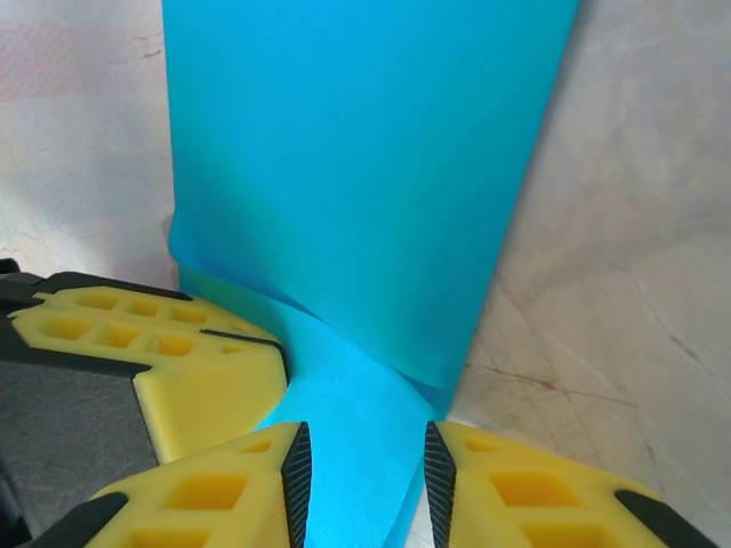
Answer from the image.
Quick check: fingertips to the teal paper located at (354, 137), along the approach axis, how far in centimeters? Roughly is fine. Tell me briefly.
Something like 3cm.

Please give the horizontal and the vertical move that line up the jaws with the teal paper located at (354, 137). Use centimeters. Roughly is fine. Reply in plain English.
Needs 0cm left and 6cm up to point at the teal paper located at (354, 137).

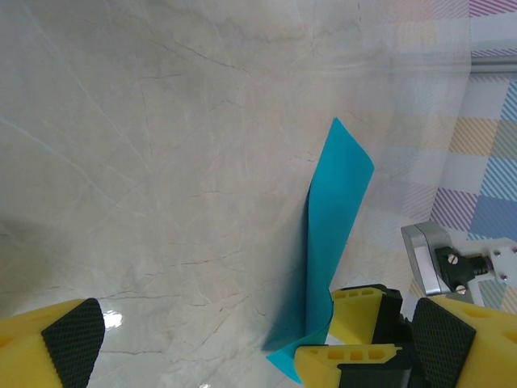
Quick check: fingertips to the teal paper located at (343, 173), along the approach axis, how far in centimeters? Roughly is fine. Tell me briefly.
Something like 17cm.

